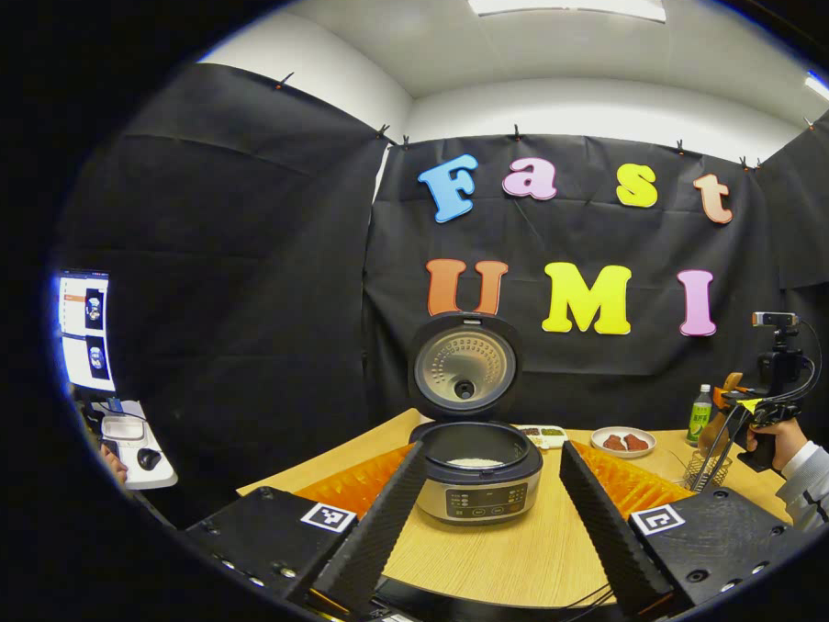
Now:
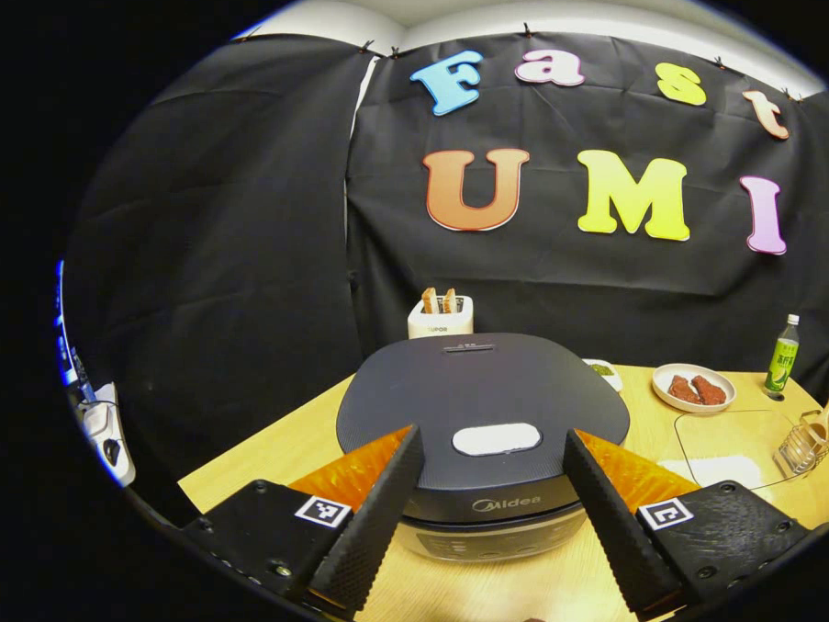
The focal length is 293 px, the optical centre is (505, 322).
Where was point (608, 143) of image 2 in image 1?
[569, 255]
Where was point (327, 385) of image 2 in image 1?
[334, 438]
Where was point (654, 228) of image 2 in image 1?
[601, 326]
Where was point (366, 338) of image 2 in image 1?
[372, 405]
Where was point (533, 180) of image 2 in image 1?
[510, 289]
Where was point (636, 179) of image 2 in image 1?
[589, 286]
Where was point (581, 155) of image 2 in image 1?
[547, 267]
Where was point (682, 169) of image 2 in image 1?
[628, 273]
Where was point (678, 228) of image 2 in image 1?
[621, 324]
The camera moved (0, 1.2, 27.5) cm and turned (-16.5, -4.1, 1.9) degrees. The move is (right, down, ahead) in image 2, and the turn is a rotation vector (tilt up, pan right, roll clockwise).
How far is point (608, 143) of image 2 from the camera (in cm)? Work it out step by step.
Same point in image 1: (569, 255)
Lens distortion: too large to triangulate
Estimated depth ≈ 70.9 cm
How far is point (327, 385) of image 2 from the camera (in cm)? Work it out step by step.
Same point in image 1: (334, 438)
Lens distortion: too large to triangulate
Estimated depth ≈ 84.2 cm
